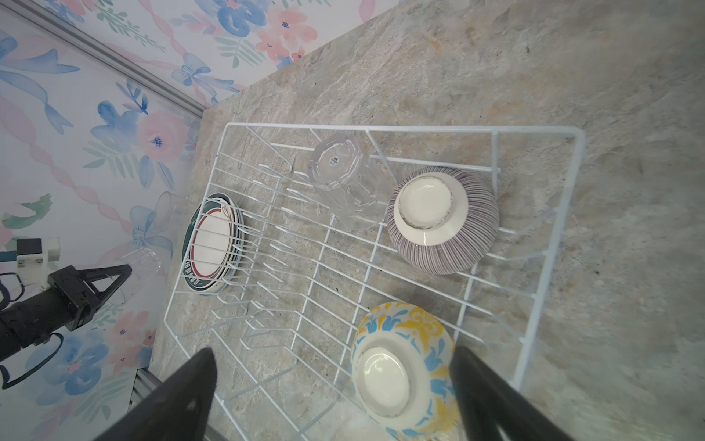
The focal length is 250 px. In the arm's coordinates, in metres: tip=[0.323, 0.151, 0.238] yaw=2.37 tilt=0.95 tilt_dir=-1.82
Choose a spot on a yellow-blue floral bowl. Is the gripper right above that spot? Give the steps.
Yellow-blue floral bowl: at (402, 345)
Going straight down, the gripper lands at: (439, 327)
Error right in the picture ≈ -0.026 m
Error up in the picture ≈ -0.012 m
Picture right, in the arm's axes = (cos(yaw), sin(yaw)) = (cos(2.37), sin(2.37)) = (-0.717, 0.697)
Picture up, in the arm's axes = (-sin(yaw), cos(yaw)) = (-0.697, -0.717)
Move = error right · picture right + error up · picture up = -0.026 · (-0.717, 0.697) + (-0.012) · (-0.697, -0.717) = (0.027, -0.010) m
New position = tip + move = (0.323, 0.151) + (0.027, -0.010) = (0.350, 0.141) m
Length of the move = √(0.027² + (-0.010)²) = 0.029 m
Lined up (within 0.02 m)? 0.029 ≥ 0.02, so no
